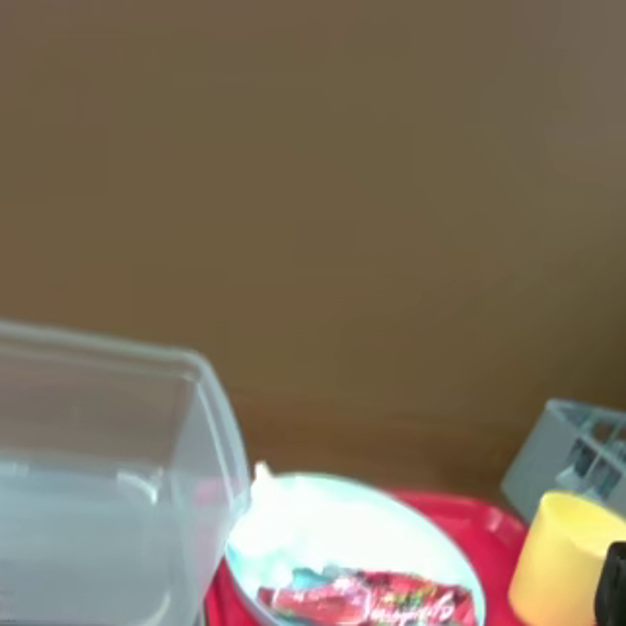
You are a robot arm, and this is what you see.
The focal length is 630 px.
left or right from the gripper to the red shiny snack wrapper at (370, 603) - right
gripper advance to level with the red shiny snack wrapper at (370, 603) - 21 centimeters
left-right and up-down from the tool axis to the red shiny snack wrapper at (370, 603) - right 4 centimeters and down 24 centimeters
